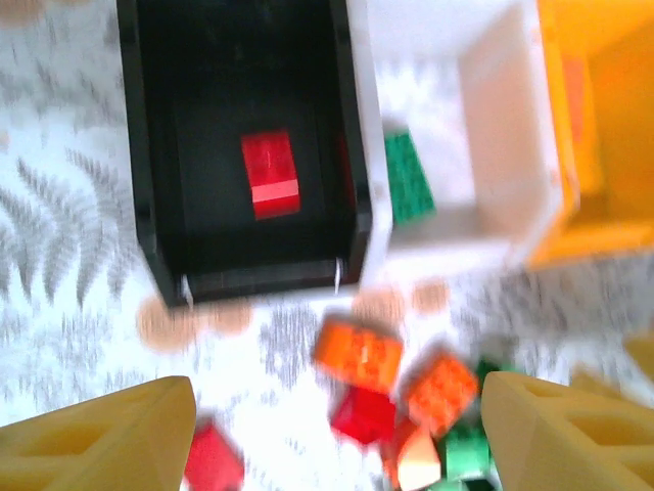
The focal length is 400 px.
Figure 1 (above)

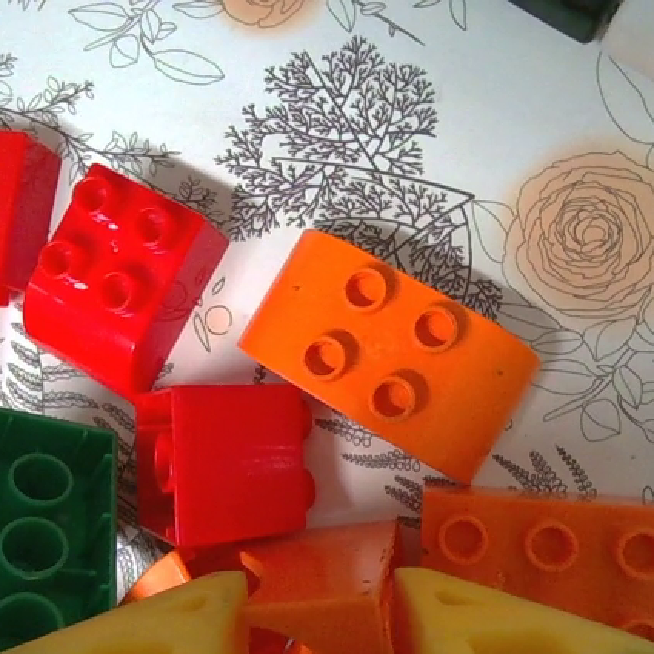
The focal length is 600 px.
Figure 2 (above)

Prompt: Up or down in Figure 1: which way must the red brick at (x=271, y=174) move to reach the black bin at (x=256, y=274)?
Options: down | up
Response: down

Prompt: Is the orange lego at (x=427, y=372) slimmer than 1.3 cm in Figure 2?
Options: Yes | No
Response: No

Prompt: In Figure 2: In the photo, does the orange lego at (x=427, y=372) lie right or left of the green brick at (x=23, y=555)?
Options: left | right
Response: right

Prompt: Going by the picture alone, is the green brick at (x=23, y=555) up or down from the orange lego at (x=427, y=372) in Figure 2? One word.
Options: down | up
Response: down

